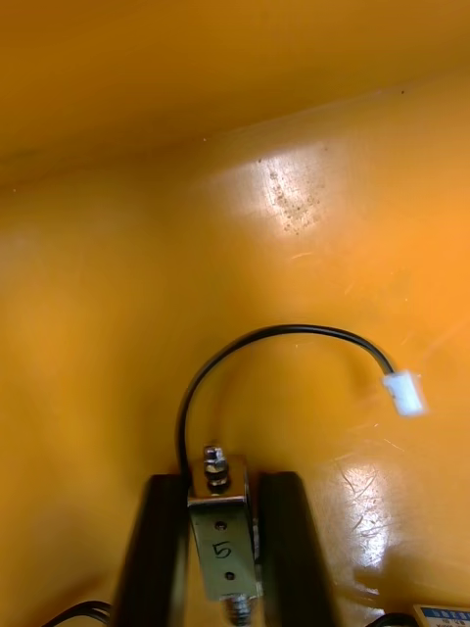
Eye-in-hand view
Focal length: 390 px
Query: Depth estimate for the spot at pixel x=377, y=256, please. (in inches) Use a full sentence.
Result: The distance between the lens and the spot at pixel x=377, y=256 is 3.6 inches.
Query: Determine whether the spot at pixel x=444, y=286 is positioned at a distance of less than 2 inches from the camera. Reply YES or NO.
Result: NO
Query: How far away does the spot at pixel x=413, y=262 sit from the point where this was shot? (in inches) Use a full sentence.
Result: Seen from the camera, the spot at pixel x=413, y=262 lies at a depth of 3.6 inches.
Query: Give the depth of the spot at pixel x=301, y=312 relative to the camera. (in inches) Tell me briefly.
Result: The depth of the spot at pixel x=301, y=312 is 3.7 inches.
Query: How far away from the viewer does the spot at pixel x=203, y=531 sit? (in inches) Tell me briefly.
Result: The depth at the spot at pixel x=203, y=531 is 3.5 inches.
